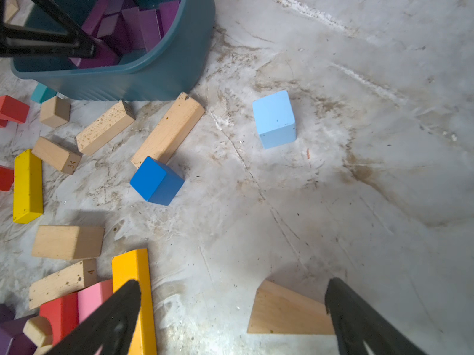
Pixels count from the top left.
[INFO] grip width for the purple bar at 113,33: 0.032 metres
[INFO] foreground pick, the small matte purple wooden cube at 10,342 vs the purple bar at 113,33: the small matte purple wooden cube
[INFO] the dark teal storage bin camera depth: 0.185 metres
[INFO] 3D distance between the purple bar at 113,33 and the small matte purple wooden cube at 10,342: 0.319 metres
